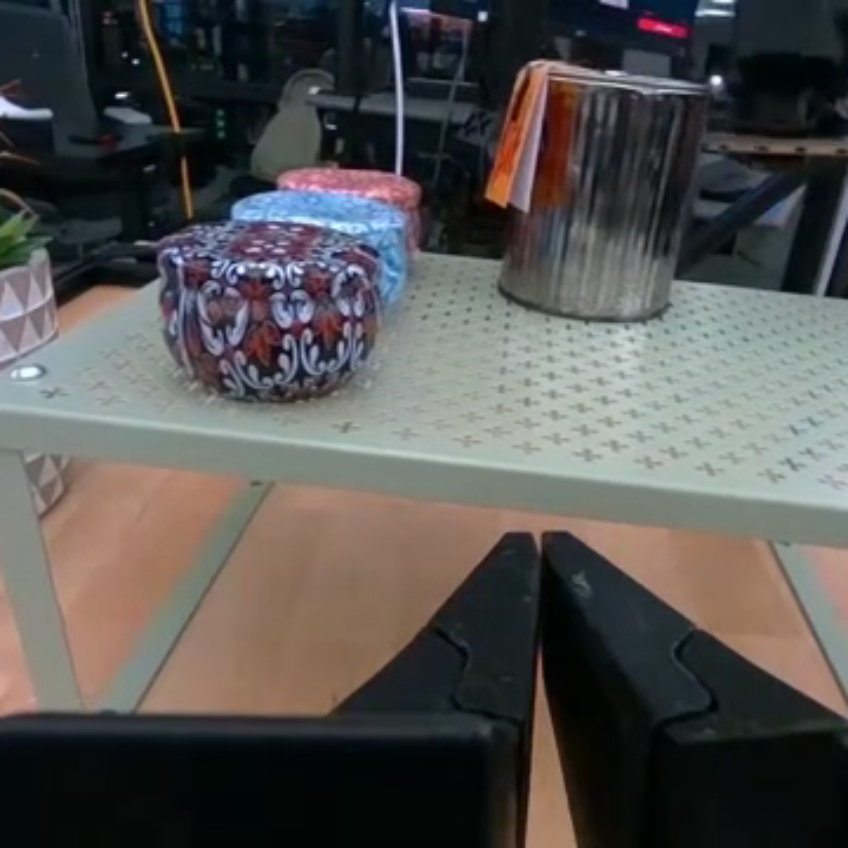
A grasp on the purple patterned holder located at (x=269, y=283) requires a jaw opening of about 5.4 cm.
